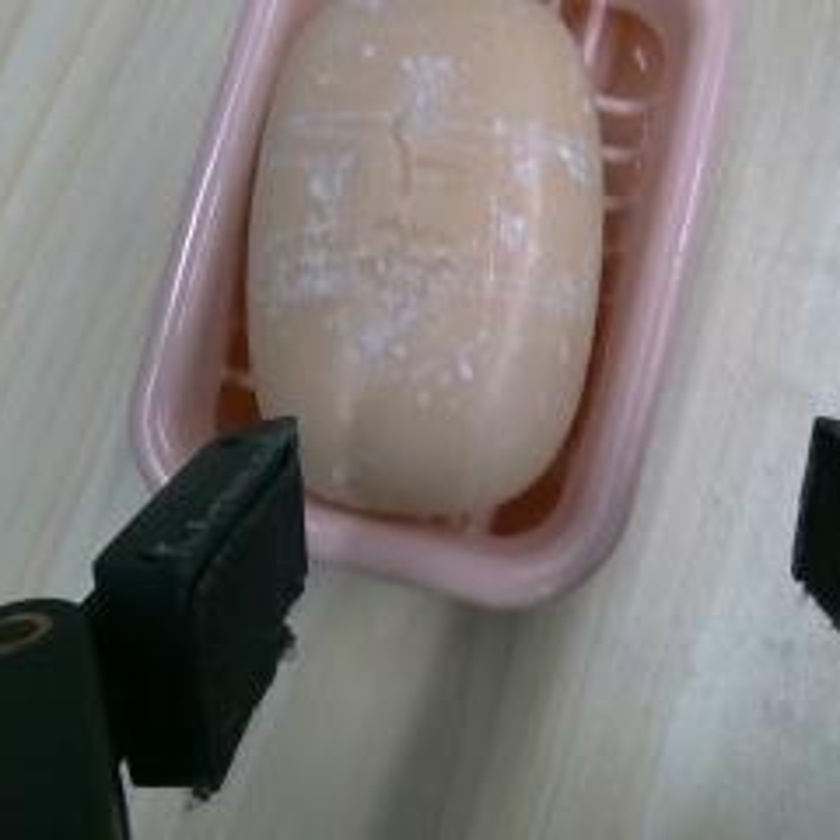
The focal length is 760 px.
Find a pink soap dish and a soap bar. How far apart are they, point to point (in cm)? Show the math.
Pink soap dish: pixel (509, 554), depth ~ 12.5 cm
Soap bar: pixel (428, 211), depth ~ 11.6 cm
Gap in the image plane ~ 5.5 cm
Depth gap = 12.5 - 11.6 = 0.9 cm
Total distance = sqrt(gap in the image plane**2 + depth gap**2) = sqrt(5.5**2 + 0.9**2) = 5.6 cm
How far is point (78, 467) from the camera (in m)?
0.16
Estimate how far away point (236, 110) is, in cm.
13.1
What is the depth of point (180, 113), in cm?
16.3
